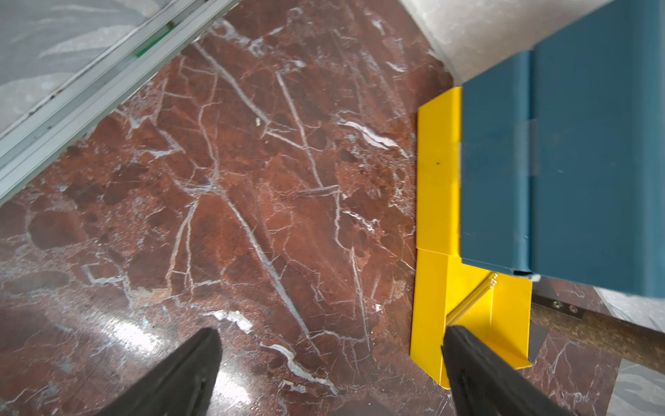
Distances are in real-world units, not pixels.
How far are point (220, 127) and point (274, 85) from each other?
8.1 cm

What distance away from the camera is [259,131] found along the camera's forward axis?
0.907ft

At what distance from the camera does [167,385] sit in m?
0.068

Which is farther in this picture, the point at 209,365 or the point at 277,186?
the point at 277,186

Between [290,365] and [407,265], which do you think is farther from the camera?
[407,265]

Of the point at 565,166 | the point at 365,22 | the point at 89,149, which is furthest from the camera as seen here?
the point at 365,22

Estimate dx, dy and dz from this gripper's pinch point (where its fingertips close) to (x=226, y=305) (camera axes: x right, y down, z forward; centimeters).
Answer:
(-11.6, 5.3, 16.5)

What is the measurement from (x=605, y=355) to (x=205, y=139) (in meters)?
0.988

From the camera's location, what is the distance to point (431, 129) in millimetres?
330

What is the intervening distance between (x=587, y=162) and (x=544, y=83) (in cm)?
7.7

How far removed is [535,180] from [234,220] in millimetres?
305

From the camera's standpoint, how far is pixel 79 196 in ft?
0.704

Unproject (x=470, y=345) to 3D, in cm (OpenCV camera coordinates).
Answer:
(4.7, 4.4, 7.9)

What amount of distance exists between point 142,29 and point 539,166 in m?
0.448

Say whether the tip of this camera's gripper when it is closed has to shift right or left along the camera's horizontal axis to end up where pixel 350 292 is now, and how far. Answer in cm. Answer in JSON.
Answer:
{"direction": "right", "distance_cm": 2.7}

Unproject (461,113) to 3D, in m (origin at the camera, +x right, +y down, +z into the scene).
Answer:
(0.162, -0.108, 0.288)

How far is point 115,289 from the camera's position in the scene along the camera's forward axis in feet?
0.733

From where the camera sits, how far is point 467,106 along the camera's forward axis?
280mm

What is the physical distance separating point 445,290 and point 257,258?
240 millimetres

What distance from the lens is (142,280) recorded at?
0.231 meters

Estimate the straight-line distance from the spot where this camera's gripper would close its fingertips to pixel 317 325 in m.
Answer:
0.225

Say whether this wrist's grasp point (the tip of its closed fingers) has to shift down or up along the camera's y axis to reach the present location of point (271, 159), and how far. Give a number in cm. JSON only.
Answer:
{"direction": "up", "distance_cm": 10.3}

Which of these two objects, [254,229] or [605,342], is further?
[605,342]

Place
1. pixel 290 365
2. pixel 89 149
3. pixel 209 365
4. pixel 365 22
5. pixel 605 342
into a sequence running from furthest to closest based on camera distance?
1. pixel 605 342
2. pixel 365 22
3. pixel 290 365
4. pixel 89 149
5. pixel 209 365

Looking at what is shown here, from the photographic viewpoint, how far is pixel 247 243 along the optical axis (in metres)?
0.269

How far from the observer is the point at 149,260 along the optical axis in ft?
0.767

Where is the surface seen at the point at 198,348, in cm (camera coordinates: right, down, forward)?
(-4.7, 4.7, 8.2)
